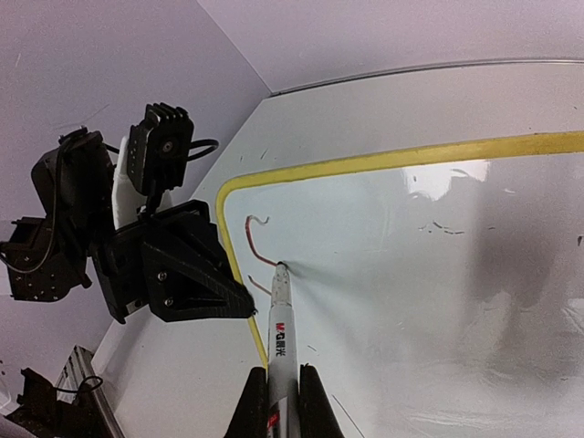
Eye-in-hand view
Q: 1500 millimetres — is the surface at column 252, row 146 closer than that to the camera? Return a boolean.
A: true
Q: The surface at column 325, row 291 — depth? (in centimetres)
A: approx. 13.7 centimetres
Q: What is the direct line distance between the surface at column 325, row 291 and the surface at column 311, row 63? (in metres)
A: approx. 0.622 metres
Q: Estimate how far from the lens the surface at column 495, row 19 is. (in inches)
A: approx. 13.2 inches
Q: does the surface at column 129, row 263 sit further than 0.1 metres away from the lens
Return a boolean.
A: true
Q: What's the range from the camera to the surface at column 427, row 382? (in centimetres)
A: approx. 11.9 centimetres
